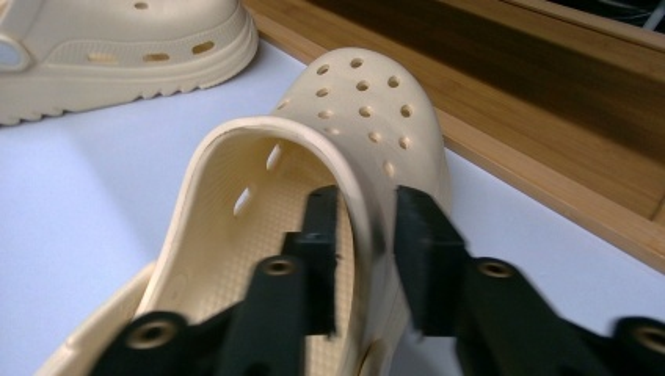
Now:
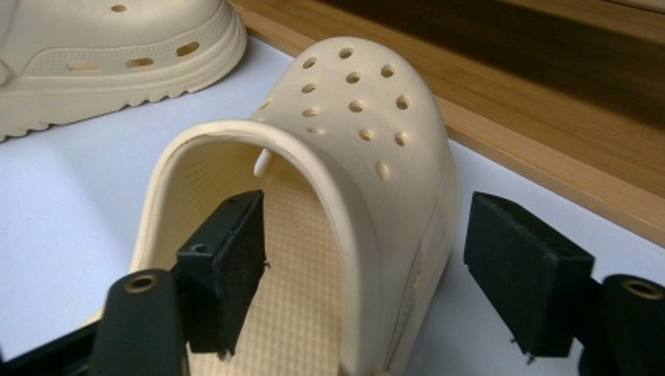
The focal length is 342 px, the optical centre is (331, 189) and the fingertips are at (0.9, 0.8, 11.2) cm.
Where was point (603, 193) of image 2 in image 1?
[578, 203]
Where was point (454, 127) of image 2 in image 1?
[449, 137]
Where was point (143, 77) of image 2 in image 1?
[158, 71]
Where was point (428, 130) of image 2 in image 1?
[428, 137]
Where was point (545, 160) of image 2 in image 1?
[529, 171]
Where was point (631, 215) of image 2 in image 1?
[601, 224]
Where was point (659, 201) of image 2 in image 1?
[625, 211]
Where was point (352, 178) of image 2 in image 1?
[365, 173]
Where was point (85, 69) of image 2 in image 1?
[104, 60]
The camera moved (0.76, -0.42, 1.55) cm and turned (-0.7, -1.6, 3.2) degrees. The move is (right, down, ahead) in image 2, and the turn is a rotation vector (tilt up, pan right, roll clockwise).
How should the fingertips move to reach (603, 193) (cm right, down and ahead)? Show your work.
In image 1: (578, 203)
Lens distortion: small, but the shift is too small to rely on once the turn is undone
Depth ≈ 17.3 cm
Right of the camera = (x − centre x) × depth ÷ focal length = (603 − 331) × 17.3 ÷ 342 = 13.8 cm
Down from the camera = (y − centre y) × depth ÷ focal length = (193 − 189) × 17.3 ÷ 342 = 0.2 cm
Offset = (right, down, depth) − fingertips = (13.8, 0.2, 17.3) − (0.9, 0.8, 11.2) = (12.9, -0.6, 6.1) cm
Would closing now pinch that exact spot? no
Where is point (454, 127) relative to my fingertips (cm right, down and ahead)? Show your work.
In image 1: (449, 137)
Lens distortion: small
Without the rotation = (449, 137) rotated by (0.7, 1.6, -3.2) degrees = (457, 125)
Disparity in x = 457 − 454 = 3 px, too small to triangulate
Depth ≈ 21.2 cm
Right of the camera = (x − centre x) × depth ÷ focal length = (454 − 331) × 21.2 ÷ 342 = 7.6 cm
Down from the camera = (y − centre y) × depth ÷ focal length = (127 − 189) × 21.2 ÷ 342 = -3.8 cm
Offset = (right, down, depth) − fingertips = (7.6, -3.8, 21.2) − (0.9, 0.8, 11.2) = (6.7, -4.6, 10.0) cm
Would closing now pinch that exact spot? no
